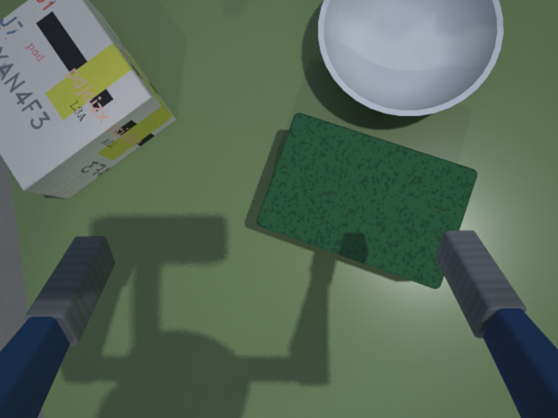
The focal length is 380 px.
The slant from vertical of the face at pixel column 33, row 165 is 90°.
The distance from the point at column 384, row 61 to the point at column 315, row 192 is 9.5 cm.
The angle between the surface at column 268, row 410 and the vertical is 90°.
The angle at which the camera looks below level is 84°.
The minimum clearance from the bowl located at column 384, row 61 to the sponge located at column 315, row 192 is 1.5 cm.
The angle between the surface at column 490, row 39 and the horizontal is 68°.
